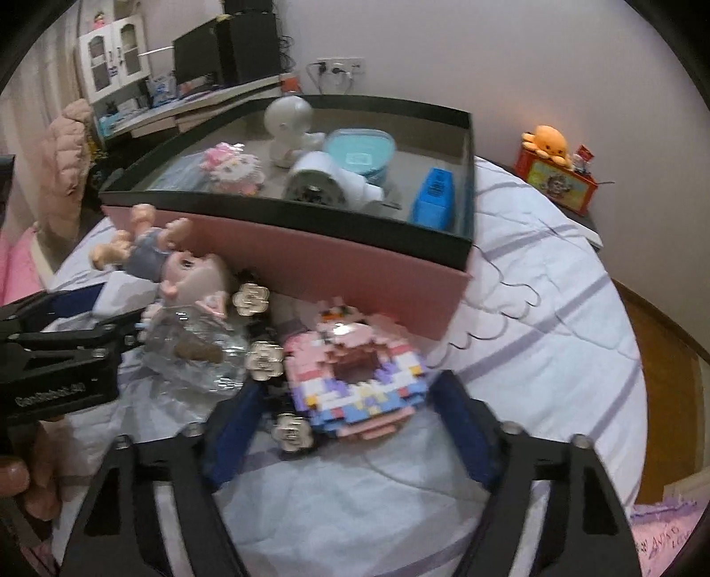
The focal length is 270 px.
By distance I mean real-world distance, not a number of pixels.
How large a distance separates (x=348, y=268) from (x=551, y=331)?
4.71 inches

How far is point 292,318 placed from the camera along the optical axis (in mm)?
137

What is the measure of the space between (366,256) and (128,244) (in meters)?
0.121

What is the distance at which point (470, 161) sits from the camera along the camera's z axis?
144 millimetres

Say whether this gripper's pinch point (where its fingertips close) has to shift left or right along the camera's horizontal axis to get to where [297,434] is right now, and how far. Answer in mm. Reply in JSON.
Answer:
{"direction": "left", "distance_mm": 20}

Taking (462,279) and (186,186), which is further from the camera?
(186,186)

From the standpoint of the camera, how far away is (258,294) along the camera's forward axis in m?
0.117

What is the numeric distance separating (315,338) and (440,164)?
0.736 ft

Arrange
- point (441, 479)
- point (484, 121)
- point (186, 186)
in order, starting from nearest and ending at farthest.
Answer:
point (441, 479)
point (186, 186)
point (484, 121)

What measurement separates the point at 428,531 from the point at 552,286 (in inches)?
6.20

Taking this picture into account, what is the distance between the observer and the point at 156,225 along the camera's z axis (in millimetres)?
139

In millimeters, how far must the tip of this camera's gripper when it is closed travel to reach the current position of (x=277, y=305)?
55

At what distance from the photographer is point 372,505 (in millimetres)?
83

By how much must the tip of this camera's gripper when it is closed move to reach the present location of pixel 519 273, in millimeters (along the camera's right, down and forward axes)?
(108, -56, 21)

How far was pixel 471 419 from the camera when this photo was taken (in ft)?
0.253

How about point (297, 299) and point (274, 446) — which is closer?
point (274, 446)

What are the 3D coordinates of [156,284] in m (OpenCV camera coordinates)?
(-0.115, -0.012, 0.134)

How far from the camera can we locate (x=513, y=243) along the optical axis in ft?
0.547

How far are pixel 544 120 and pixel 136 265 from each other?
1.319 m

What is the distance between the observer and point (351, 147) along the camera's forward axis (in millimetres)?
180

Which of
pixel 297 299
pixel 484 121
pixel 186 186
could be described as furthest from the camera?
pixel 484 121

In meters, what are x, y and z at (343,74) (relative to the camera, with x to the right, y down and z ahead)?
(-0.028, -1.057, 0.926)

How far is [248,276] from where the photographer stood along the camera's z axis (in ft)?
0.409

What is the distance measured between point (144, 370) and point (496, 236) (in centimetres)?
24.0

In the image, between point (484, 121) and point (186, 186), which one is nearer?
point (186, 186)

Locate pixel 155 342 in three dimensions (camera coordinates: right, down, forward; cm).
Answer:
(-8.9, 1.7, 10.2)

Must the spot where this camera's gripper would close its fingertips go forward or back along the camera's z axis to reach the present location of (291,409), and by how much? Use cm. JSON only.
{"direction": "back", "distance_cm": 3.2}
